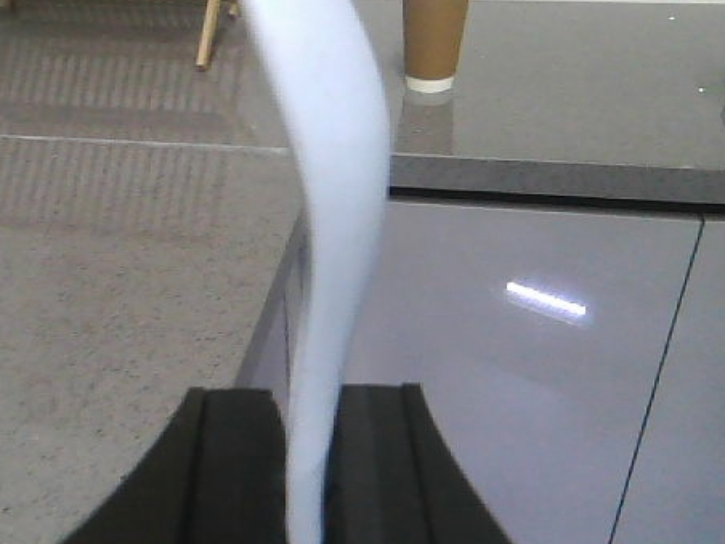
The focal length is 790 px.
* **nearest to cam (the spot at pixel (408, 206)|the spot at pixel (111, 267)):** The spot at pixel (111, 267).
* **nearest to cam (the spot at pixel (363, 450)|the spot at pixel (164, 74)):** The spot at pixel (363, 450).
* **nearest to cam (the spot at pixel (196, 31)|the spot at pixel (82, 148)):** The spot at pixel (82, 148).
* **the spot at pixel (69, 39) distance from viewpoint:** 114.1 cm.
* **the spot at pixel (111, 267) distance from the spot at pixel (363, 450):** 61.7 cm.
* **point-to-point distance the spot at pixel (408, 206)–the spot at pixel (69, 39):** 61.2 cm.
